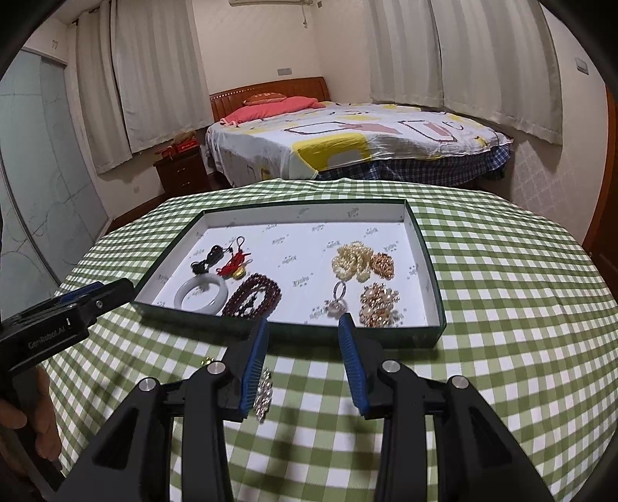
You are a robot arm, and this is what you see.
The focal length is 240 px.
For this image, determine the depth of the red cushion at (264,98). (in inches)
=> 71.9
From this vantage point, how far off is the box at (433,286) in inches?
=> 7.4
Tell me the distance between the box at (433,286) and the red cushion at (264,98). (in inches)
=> 92.0
